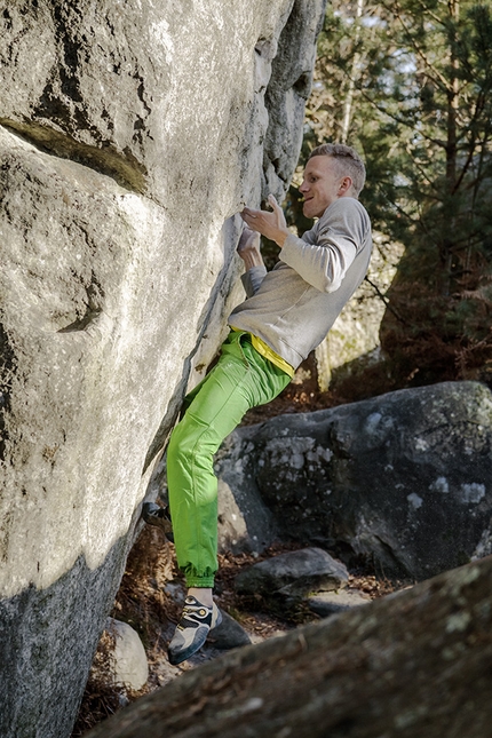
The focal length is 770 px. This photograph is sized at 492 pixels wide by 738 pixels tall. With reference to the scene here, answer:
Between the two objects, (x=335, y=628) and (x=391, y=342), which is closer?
(x=335, y=628)

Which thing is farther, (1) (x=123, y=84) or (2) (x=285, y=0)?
(2) (x=285, y=0)

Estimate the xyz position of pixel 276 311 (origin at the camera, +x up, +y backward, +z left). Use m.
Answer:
(0.33, -4.52, -0.18)

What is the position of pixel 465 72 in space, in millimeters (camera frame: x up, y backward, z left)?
(3661, -9555, -2707)

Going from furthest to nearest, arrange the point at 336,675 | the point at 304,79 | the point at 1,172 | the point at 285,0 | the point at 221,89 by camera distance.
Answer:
the point at 304,79, the point at 285,0, the point at 221,89, the point at 1,172, the point at 336,675

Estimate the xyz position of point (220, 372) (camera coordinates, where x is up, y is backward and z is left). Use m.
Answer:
(-0.02, -4.40, 0.15)

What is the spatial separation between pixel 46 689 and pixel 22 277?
1.80 meters

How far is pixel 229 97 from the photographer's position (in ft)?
13.3

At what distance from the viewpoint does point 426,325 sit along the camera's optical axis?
9914mm

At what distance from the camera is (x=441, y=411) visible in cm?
729

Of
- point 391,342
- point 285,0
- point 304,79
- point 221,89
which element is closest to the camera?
point 221,89

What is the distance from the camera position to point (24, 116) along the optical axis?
128 inches

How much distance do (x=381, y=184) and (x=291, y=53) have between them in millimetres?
4760

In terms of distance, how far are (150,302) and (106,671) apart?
218 centimetres

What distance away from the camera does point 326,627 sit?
1685mm

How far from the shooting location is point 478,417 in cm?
724

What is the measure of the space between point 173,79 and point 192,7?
368 millimetres

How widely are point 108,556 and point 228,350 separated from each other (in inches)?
53.7

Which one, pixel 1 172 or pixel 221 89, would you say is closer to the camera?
pixel 1 172

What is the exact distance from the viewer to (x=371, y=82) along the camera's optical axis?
10844 millimetres

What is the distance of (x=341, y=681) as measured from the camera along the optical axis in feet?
4.92

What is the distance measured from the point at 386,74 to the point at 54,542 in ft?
31.9

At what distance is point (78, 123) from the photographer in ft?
10.9
